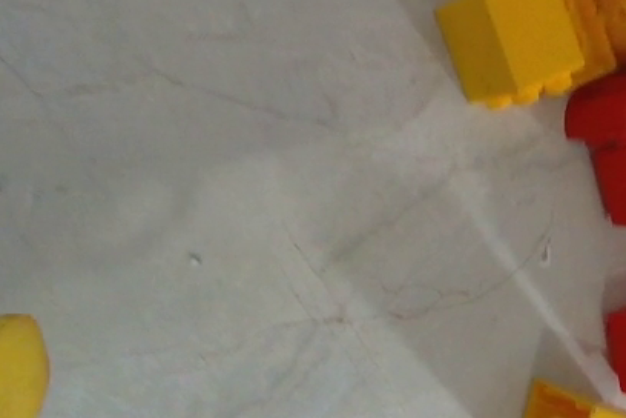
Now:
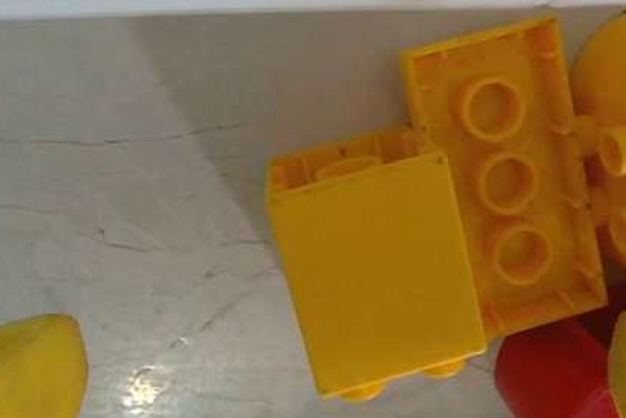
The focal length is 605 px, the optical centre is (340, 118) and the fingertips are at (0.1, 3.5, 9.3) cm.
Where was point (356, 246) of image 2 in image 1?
[520, 11]
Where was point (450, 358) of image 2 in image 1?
[566, 71]
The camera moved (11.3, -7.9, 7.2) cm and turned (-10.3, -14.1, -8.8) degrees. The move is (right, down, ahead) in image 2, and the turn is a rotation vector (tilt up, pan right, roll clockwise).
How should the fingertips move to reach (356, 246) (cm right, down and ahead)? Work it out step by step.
Same point in image 1: (520, 11)
Lens distortion: small
Corrected for the turn = (520, 11) rotated by (10.3, 14.1, 8.8) degrees = (740, -80)
Disparity in x = 740 - 356 = 384 px
Pixels from centre = 740 - 340 = 400 px
Depth = (focal length * move right - pixels from centre * move ahead) / disparity = (605 * 11.3 - 400 * 7.2) / 384 = (6836.5 - 2880) / 384 = 3956.5 / 384 = 10.3 cm
Right of the camera = (x - centre x) * depth / focal length = (356 - 340) * 10.3 / 605 = 0.3 cm
Down from the camera = (y - centre y) * depth / focal length = (246 - 118) * 10.3 / 605 = 2.2 cm
Offset = (right, down, depth) - fingertips = (0.3, 2.2, 10.3) - (0.1, 3.5, 9.3) = (0.2, -1.3, 1.0) cm
Between the fingers? no
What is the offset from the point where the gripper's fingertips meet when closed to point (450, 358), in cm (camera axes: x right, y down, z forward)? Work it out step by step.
Same point in image 1: (566, 71)
Lens distortion: small
Corrected for the turn = (566, 71) rotated by (10.3, 14.1, 8.8) degrees = (781, -2)
Disparity in y = -2 - 358 = -360 px
Pixels from centre = -2 - 118 = -120 px
Depth = (focal length * move down - pixels from centre * move ahead) / disparity = (605 * (-7.9) - (-120) * 7.2) / (-360) = (-4779.5 - (-864)) / (-360) = -3915.5 / (-360) = 10.9 cm
Right of the camera = (x - centre x) * depth / focal length = (450 - 340) * 10.9 / 605 = 2.0 cm
Down from the camera = (y - centre y) * depth / focal length = (358 - 118) * 10.9 / 605 = 4.3 cm
Offset = (right, down, depth) - fingertips = (2.0, 4.3, 10.9) - (0.1, 3.5, 9.3) = (1.9, 0.8, 1.6) cm
Between the fingers? maybe
